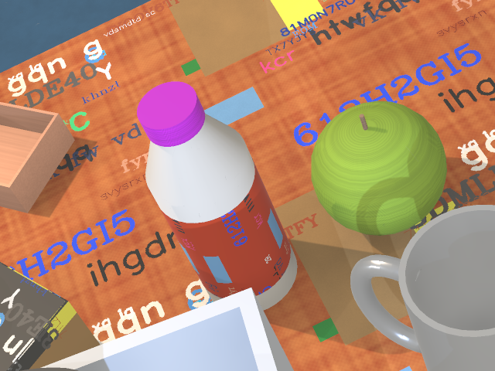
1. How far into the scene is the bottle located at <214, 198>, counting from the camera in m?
0.581 m.
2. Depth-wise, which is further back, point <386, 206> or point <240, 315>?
Point <386, 206>.
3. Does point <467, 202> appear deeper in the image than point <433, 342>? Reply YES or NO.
YES.
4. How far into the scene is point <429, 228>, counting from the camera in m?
0.523 m.
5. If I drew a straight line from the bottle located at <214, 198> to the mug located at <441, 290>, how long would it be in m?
0.117 m.
